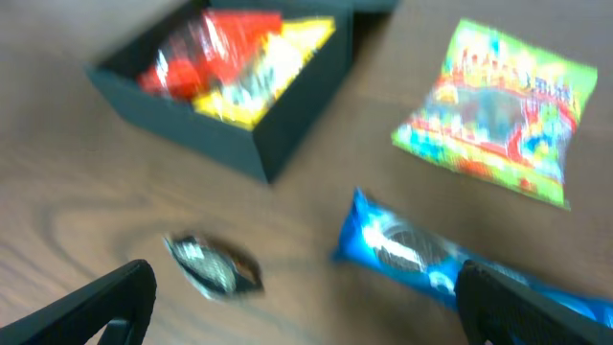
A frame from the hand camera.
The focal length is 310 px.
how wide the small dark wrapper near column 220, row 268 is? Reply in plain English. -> The true width of the small dark wrapper near column 220, row 268 is 2.4 inches.
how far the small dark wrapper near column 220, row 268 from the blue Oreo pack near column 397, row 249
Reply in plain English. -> The small dark wrapper near column 220, row 268 and the blue Oreo pack near column 397, row 249 sit about 4.8 inches from each other.
